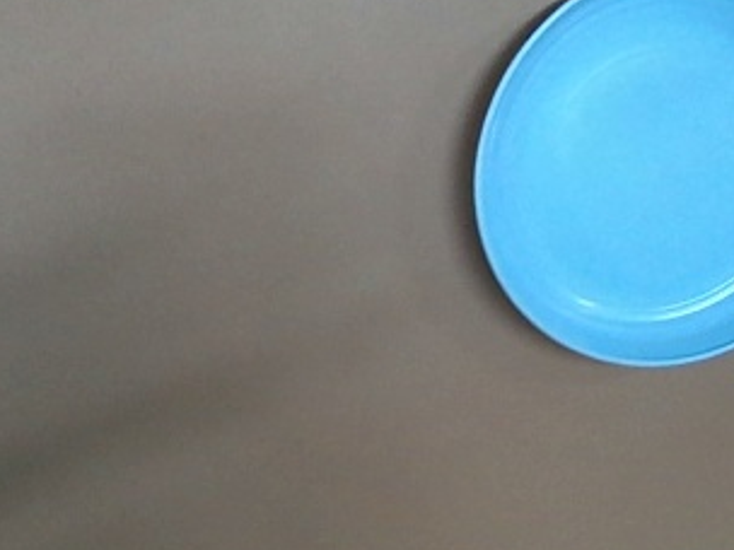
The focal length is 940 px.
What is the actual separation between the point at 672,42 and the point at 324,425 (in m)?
0.257

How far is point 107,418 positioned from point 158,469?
3.8cm

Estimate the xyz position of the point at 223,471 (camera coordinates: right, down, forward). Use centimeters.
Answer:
(-7.6, 10.4, 49.0)

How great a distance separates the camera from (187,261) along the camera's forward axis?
45.4cm

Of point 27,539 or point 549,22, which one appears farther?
point 27,539

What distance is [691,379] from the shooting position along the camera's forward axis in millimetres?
507

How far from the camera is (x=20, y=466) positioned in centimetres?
47.6

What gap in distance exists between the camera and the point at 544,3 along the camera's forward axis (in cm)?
43.7

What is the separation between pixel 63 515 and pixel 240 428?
105 mm

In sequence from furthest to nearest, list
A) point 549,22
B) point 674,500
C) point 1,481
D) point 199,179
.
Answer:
point 674,500 → point 1,481 → point 199,179 → point 549,22

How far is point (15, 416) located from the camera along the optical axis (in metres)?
0.467

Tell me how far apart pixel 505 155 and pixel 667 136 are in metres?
0.083

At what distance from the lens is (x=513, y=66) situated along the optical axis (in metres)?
0.418

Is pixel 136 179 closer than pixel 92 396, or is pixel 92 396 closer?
pixel 136 179

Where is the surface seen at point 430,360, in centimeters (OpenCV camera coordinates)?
(3.3, 4.4, 48.5)

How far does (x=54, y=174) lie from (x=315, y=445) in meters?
0.190

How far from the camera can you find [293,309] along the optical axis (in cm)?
46.8

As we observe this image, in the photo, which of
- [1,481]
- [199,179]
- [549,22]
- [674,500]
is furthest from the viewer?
[674,500]

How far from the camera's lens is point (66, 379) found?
465mm

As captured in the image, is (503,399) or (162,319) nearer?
(162,319)

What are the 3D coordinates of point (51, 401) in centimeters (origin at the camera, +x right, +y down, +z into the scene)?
(-15.9, 6.4, 46.7)

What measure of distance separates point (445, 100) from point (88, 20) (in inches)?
6.61

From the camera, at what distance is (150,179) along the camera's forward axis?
0.440 m
